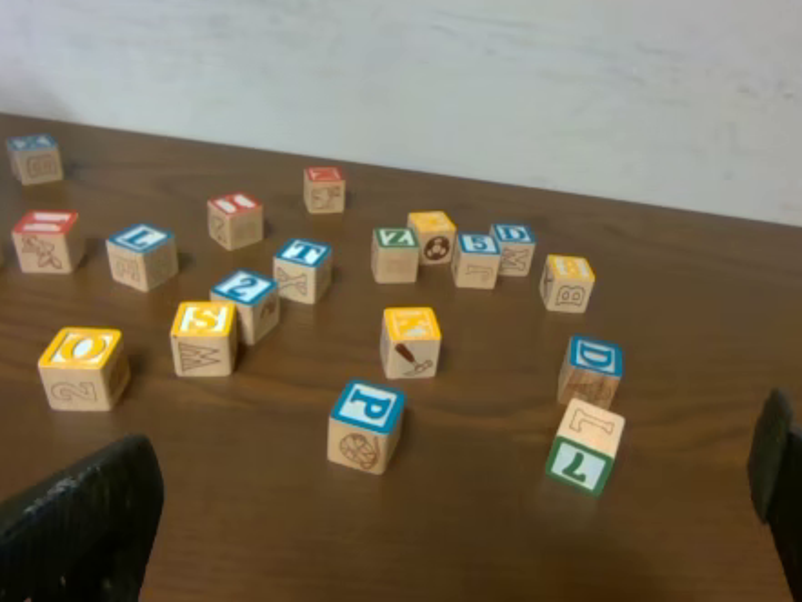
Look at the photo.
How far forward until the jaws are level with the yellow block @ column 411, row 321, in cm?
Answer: about 22.9 centimeters
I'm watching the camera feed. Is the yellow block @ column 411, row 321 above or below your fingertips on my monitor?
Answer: above
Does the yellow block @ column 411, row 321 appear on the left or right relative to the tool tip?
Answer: left
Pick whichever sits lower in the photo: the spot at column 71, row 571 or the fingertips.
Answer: the spot at column 71, row 571
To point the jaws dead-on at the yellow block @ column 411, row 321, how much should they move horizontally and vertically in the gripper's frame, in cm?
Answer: left 2.5 centimeters, then down 9.7 centimeters
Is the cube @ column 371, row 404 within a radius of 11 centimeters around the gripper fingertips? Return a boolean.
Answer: false
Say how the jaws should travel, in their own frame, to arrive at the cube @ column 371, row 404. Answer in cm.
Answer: left 4.0 centimeters, then down 10.7 centimeters, then forward 16.2 centimeters
